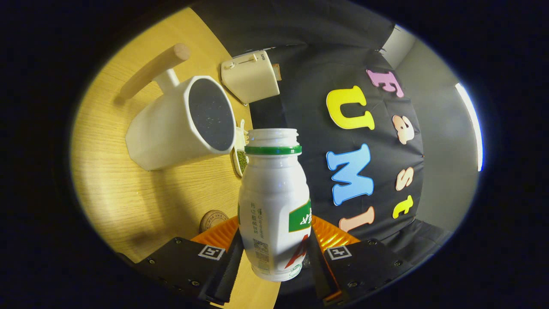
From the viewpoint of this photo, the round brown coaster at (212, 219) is 8.0 inches away.
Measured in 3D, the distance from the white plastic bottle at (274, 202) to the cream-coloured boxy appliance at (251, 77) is 17.6 inches.
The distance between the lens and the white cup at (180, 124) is 2.9 inches.
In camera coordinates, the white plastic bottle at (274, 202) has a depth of 3.3 inches.
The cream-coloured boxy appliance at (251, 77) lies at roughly 14.6 inches from the camera.
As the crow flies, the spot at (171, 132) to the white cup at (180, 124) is 0.5 inches.
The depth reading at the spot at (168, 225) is 4.3 inches.
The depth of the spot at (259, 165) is 3.5 inches.
